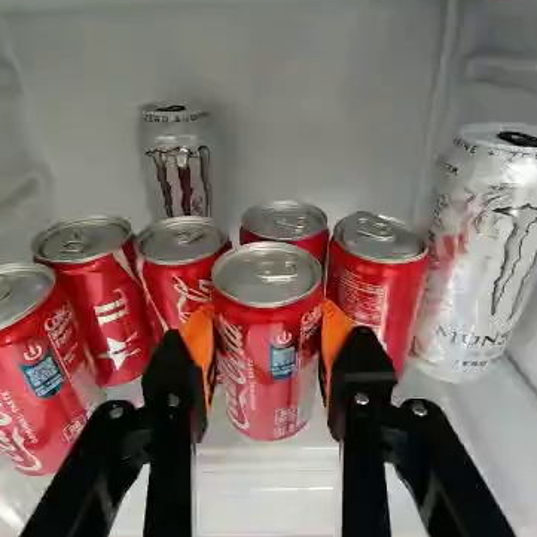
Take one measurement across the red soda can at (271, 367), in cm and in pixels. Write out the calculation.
Actual size ≈ 11.2 cm
Edge pixels: (264, 242), (276, 440)
Apparent size = √((276 − 264)² + (440 − 242)²) = 198 px
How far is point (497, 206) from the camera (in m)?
0.17
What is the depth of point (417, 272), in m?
0.19
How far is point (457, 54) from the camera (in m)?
0.30
